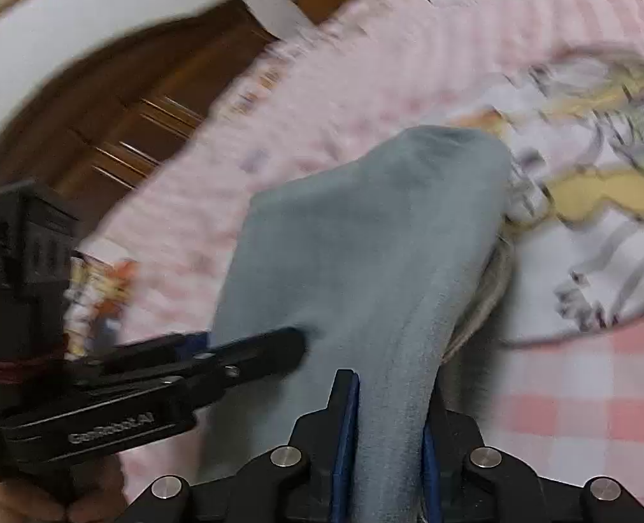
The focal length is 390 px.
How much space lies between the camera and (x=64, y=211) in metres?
0.178

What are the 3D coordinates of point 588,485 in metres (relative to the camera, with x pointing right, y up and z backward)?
(0.051, -0.045, -0.055)

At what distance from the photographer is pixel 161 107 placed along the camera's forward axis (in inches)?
46.65

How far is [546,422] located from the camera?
11.7 centimetres

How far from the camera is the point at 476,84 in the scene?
330 mm

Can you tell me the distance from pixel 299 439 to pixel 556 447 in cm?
9.3

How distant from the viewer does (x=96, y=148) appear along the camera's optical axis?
3.344 ft

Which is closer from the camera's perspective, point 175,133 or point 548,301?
point 548,301

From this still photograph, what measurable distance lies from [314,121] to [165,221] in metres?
0.330

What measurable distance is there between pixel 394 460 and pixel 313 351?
8.1 centimetres

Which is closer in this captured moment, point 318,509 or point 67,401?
point 318,509

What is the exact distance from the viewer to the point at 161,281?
53.2cm

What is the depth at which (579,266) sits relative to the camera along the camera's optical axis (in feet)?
0.473

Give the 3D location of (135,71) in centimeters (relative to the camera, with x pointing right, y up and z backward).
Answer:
(-70.1, 68.1, -119.3)

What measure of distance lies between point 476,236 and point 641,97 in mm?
193

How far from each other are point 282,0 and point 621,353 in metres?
2.494

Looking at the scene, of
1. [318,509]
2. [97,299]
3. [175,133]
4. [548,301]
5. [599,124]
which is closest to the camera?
[318,509]

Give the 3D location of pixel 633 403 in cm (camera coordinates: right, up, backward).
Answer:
(10.6, -4.9, -9.7)

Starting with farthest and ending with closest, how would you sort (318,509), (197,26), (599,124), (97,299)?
(197,26), (97,299), (599,124), (318,509)

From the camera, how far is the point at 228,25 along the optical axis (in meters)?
1.548

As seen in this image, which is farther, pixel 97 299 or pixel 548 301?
pixel 97 299

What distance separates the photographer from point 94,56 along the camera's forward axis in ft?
3.450

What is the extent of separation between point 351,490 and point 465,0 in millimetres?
668
